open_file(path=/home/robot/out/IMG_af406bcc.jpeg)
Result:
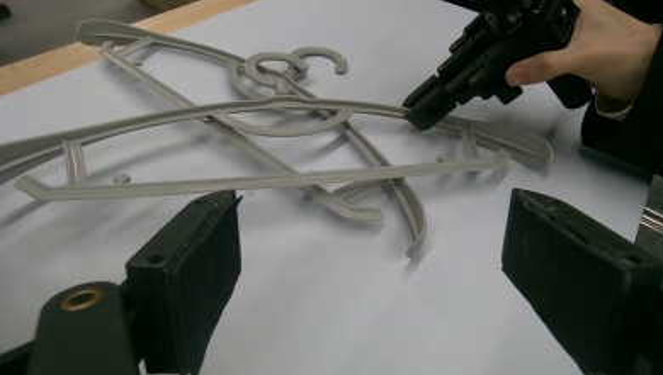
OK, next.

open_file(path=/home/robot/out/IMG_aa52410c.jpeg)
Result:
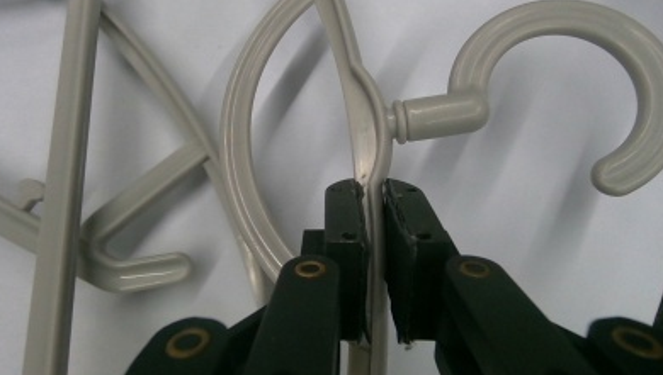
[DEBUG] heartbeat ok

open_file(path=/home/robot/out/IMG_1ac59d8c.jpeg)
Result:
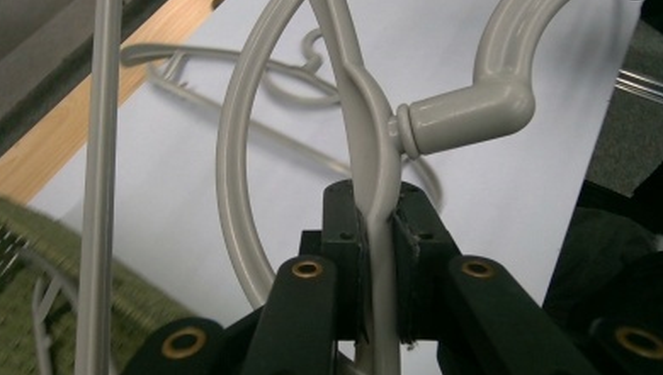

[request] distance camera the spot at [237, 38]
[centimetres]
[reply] 48cm
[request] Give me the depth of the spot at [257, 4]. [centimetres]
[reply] 50cm
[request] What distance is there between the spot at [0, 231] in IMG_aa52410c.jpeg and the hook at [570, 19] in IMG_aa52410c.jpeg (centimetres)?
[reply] 18cm
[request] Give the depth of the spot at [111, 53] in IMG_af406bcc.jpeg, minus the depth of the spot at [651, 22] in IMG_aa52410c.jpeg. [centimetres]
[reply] 20cm
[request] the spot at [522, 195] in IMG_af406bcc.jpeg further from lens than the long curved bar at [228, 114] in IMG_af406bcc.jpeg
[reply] no
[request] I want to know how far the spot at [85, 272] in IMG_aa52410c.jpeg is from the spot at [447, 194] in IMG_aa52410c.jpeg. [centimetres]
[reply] 13cm
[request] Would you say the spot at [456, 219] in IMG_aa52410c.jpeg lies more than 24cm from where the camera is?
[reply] no
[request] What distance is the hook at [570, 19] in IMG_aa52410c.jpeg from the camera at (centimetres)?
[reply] 9cm
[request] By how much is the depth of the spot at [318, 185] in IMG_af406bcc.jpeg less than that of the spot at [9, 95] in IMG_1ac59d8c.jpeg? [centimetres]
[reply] 99cm
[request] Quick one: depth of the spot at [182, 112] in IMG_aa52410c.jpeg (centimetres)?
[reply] 14cm
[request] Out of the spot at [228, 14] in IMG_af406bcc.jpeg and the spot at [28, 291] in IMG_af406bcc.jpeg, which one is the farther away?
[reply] the spot at [228, 14] in IMG_af406bcc.jpeg
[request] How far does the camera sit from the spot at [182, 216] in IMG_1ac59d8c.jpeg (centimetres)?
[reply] 37cm
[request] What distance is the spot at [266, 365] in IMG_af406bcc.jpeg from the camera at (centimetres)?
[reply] 20cm
